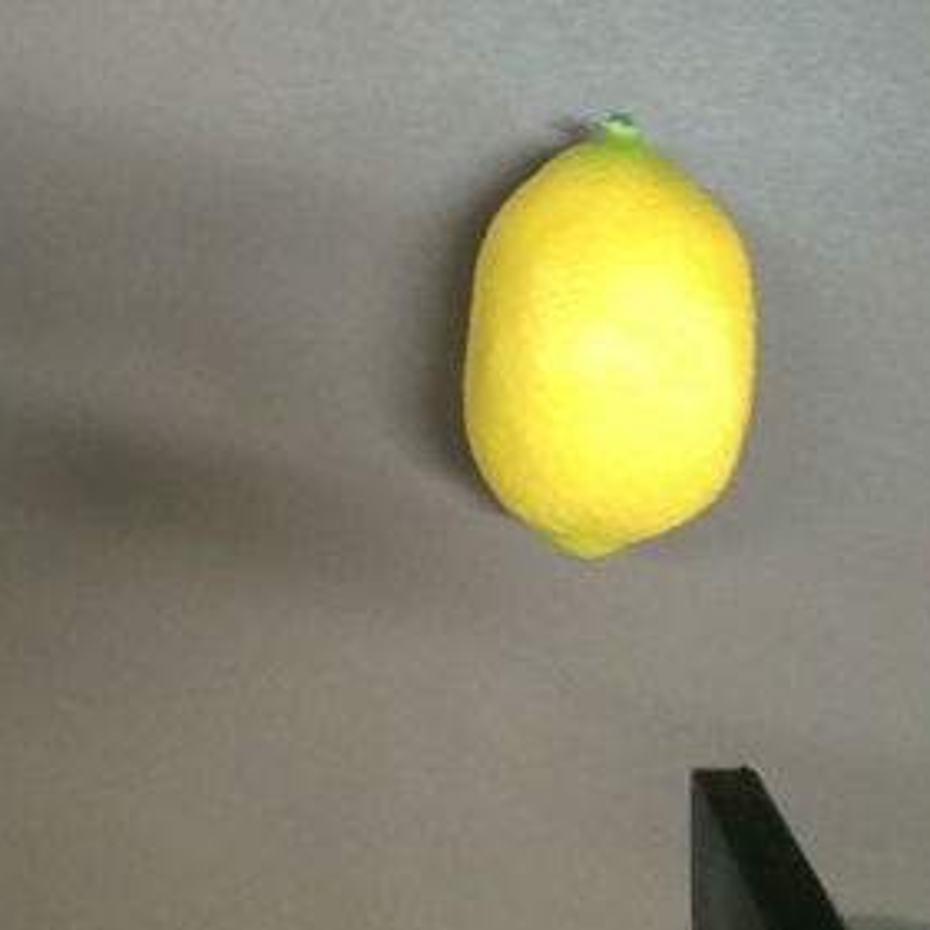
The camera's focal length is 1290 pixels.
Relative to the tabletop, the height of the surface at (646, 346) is 5.9 cm.
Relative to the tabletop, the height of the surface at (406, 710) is 0.0 cm.
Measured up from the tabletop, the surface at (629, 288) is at 5.6 cm.
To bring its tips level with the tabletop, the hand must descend 14.7 cm.
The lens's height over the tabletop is 30.0 cm.
